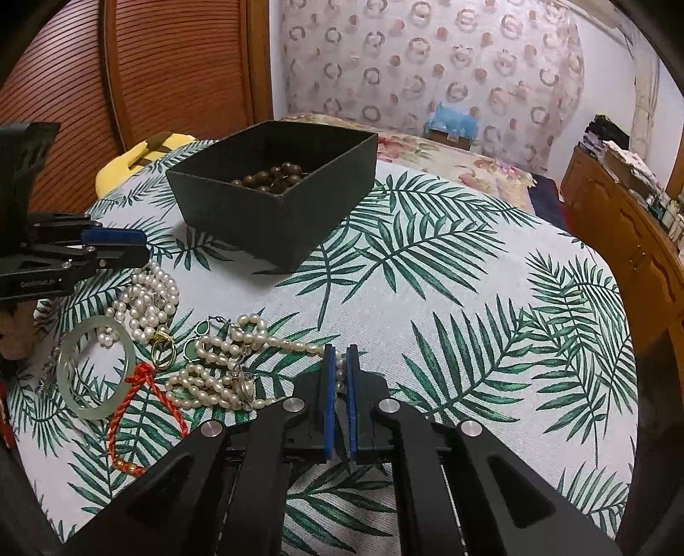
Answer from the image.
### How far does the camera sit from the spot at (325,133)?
~0.209 m

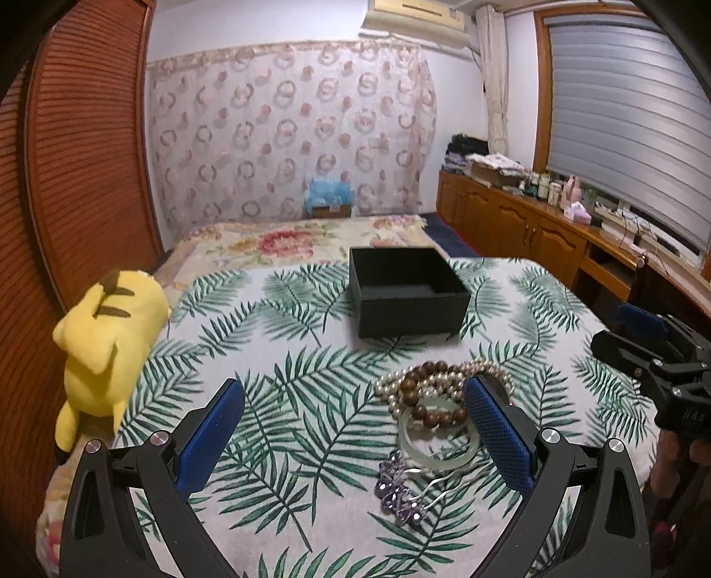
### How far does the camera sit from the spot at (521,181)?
~1.515 m

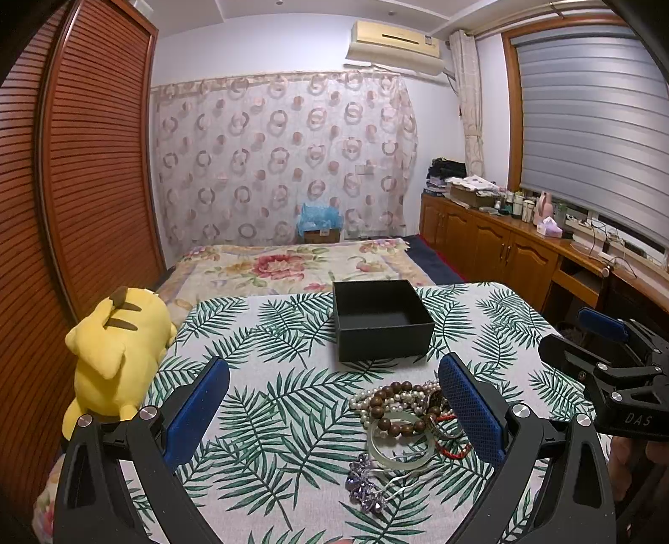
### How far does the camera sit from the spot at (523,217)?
~1.461 m

